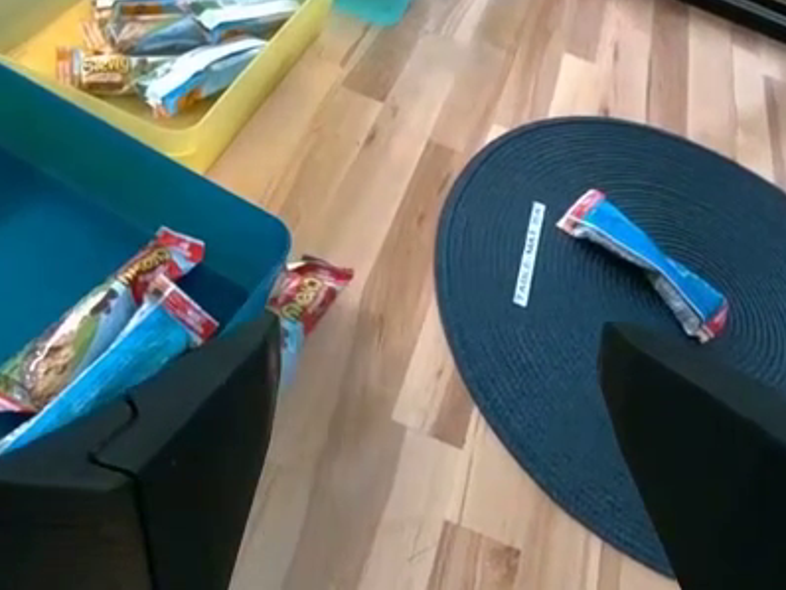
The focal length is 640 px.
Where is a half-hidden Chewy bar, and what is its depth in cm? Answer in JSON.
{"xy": [595, 221], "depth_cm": 46.5}
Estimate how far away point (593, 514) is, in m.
0.355
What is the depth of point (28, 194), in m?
0.388
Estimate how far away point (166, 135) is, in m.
0.367
